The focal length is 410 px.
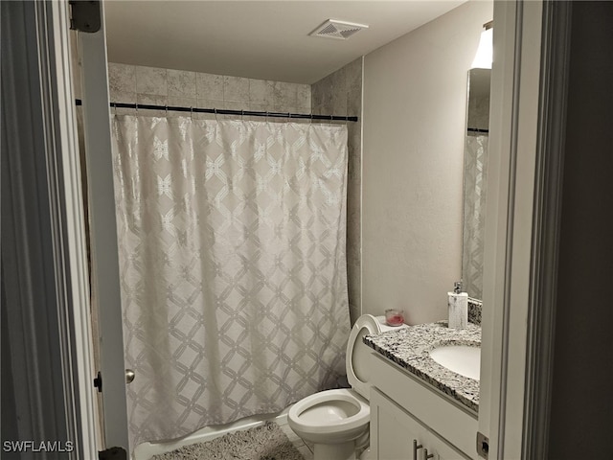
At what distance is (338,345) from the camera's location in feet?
9.19

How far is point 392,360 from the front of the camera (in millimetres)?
1572

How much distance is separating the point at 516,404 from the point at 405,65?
1.90 m

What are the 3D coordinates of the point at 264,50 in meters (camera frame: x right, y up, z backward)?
(-0.25, 1.07, -2.46)

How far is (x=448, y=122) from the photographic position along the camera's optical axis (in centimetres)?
199

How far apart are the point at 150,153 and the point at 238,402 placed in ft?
5.10

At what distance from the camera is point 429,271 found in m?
2.17

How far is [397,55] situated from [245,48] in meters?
0.87

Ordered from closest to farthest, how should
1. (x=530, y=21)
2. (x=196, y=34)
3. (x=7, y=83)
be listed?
(x=7, y=83), (x=530, y=21), (x=196, y=34)

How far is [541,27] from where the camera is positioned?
27.3 inches

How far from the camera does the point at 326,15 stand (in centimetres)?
196

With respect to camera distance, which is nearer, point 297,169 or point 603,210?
point 603,210

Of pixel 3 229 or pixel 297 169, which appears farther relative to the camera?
pixel 297 169

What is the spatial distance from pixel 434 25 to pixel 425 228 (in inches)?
39.5

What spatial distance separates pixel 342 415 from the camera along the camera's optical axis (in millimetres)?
2260

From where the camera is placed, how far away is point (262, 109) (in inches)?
125

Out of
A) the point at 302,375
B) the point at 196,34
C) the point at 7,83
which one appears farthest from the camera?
the point at 302,375

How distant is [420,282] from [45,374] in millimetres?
1933

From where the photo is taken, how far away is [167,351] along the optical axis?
7.67 ft

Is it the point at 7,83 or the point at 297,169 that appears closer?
the point at 7,83

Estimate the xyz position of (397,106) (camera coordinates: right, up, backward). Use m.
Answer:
(0.51, 0.69, -2.31)

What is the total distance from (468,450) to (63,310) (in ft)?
3.93

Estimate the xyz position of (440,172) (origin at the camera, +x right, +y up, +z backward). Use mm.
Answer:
(665, 288, -2064)
